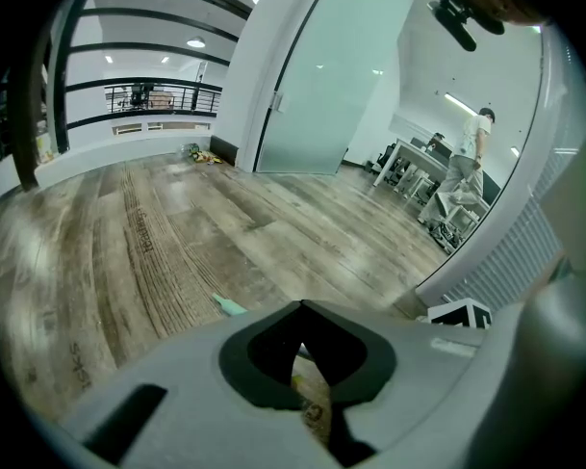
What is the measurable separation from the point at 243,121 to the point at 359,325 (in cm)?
78.2

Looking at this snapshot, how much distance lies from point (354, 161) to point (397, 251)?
9.885 ft

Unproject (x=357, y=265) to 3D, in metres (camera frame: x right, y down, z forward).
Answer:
(0.192, 0.093, 0.405)

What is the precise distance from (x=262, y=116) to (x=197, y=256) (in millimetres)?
611

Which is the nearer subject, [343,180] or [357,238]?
[357,238]

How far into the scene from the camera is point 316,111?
2.157 ft

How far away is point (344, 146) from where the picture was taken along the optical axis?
1.12 metres

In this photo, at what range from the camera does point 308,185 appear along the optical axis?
80.5 cm

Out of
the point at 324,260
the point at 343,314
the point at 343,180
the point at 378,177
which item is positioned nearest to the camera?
the point at 343,314

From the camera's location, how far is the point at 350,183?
131.9 cm

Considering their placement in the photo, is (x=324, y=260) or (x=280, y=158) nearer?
(x=324, y=260)

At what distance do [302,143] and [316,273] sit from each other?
77.1 cm

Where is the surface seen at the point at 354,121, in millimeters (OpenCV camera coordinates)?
(504, -935, 958)

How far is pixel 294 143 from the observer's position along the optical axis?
738mm

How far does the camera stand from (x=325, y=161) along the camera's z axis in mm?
1073

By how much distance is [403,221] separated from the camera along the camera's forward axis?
104.3 cm

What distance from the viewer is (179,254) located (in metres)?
0.25

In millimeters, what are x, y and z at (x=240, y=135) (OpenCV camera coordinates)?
(-252, -466, 583)

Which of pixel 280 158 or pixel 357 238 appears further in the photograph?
pixel 280 158

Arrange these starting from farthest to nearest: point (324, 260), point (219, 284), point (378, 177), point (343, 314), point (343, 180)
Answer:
point (378, 177), point (343, 180), point (324, 260), point (219, 284), point (343, 314)

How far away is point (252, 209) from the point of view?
1.457 ft

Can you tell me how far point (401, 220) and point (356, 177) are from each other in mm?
1011

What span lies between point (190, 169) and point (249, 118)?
1.111 feet
